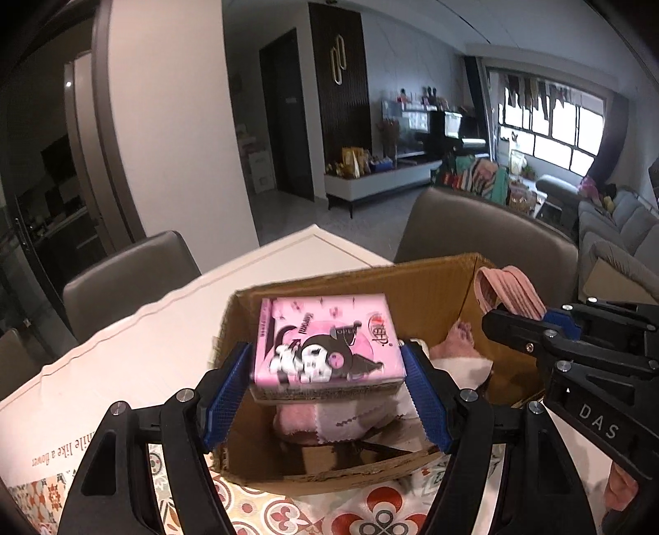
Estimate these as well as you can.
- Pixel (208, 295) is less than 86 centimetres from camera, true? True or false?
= True
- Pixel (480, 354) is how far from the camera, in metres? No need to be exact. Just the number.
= 0.22
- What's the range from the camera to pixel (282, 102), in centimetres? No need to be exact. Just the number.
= 246
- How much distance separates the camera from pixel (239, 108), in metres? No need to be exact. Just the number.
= 3.05
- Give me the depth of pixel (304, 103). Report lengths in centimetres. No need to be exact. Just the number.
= 212
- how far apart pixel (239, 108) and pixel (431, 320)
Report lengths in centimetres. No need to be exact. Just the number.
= 412
